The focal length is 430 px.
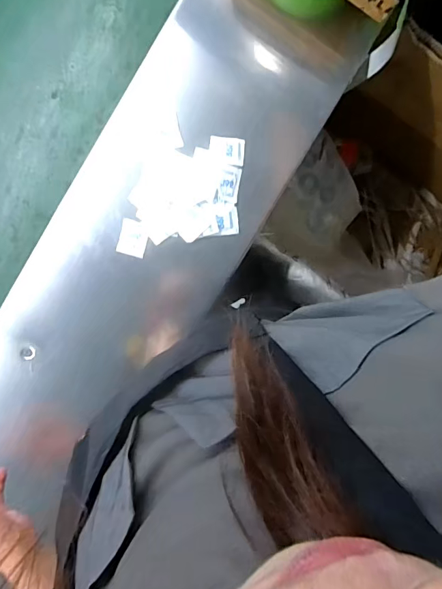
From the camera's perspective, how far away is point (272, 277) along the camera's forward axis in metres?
0.747

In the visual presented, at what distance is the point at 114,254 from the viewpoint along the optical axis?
1.841ft

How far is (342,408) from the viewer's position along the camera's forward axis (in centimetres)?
21.3

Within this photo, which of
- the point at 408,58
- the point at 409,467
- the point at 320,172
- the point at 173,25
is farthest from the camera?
the point at 408,58

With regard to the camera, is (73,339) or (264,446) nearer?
(264,446)

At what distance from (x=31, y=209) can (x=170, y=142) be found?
0.207 m

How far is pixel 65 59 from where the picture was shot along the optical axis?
54.8cm

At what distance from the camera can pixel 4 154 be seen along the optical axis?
55.4 cm

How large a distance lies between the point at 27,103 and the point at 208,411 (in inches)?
19.42

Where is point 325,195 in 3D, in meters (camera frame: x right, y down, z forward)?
(0.230, -0.219, 0.943)

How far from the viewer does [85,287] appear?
56.8cm

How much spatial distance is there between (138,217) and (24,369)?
0.253 meters

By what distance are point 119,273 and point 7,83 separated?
0.279m

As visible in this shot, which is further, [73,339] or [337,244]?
[337,244]

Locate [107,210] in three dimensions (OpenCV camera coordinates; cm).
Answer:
(-14.6, -10.9, 55.0)

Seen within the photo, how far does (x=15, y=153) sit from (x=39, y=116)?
5.7cm

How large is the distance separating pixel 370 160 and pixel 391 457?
121.9 cm

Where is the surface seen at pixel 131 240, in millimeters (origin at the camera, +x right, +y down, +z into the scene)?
(-115, -70, 553)

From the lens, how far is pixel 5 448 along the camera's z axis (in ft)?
1.884

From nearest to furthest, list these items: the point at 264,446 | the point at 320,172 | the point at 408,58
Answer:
the point at 264,446
the point at 320,172
the point at 408,58

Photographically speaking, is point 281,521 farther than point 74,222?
No

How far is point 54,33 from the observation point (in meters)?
0.544

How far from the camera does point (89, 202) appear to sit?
0.546 metres
